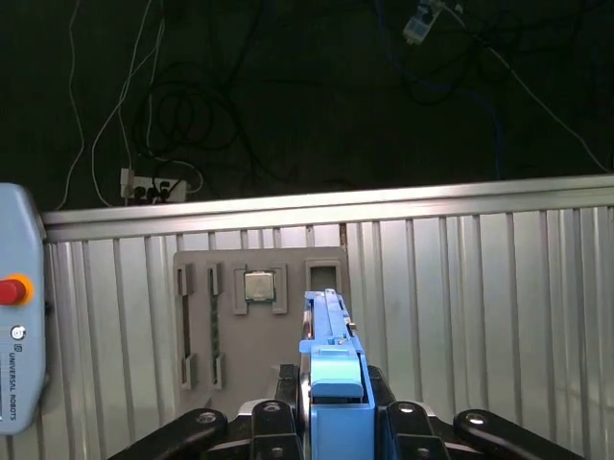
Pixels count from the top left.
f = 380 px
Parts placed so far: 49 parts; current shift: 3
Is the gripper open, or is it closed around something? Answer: The gripper is closed around a blue object.
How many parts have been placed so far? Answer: 49 parts have been placed so far.
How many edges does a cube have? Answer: A cube has 12 edges.
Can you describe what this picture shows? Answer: A robot gripper holds a blue piece above a ribbed metal table with a grey tray carrying a square silver chip, a robot control pendant at the left, and cables on the dark floor behind.
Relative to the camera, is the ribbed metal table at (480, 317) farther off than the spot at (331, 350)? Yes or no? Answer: yes
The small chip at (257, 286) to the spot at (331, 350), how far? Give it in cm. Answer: 31.8
